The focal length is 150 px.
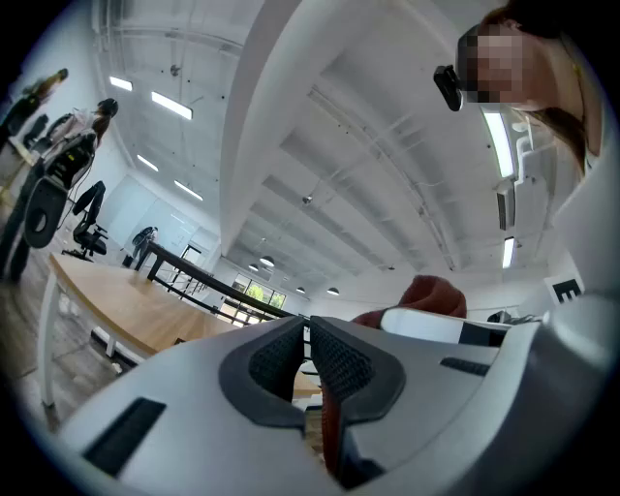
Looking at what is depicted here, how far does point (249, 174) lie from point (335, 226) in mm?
2910

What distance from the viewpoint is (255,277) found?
7611 mm

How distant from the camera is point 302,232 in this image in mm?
5305

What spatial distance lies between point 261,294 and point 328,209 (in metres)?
6.030

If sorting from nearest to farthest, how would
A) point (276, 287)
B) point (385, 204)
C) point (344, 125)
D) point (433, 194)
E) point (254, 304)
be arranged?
point (254, 304), point (344, 125), point (433, 194), point (385, 204), point (276, 287)

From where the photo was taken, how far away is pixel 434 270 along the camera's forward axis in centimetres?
429.6

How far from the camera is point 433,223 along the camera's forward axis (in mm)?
2738

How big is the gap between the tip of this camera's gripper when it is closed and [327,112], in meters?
2.672

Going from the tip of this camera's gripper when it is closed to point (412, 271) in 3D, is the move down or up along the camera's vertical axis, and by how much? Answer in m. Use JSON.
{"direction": "down", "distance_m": 0.920}

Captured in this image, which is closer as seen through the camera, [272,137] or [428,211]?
[272,137]

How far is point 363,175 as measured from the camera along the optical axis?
264.1cm

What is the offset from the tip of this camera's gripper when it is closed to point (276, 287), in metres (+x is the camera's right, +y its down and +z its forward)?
(-1.833, 2.231, 7.771)

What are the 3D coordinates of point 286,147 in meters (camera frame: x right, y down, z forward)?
(-0.475, -2.023, 2.667)

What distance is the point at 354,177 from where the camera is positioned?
276.7cm

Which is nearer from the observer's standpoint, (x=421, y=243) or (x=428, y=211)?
(x=428, y=211)

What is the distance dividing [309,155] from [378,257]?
406.9 centimetres

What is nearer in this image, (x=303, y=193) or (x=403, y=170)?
(x=403, y=170)

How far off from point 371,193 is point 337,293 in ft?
14.595

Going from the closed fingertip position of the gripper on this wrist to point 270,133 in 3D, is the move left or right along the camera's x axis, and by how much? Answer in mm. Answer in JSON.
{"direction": "left", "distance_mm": 552}

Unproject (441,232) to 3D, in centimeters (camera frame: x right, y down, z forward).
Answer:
(322.4, -34.7, 288.2)

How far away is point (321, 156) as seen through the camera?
2610 millimetres

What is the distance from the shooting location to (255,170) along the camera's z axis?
7.970 feet

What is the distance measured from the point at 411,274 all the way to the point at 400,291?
2.473ft

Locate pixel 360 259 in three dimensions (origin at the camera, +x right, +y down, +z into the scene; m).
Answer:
(1.982, 0.502, 5.479)

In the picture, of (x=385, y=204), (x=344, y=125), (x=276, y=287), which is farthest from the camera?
(x=276, y=287)

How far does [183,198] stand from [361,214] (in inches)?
265.15

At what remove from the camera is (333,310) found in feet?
23.578
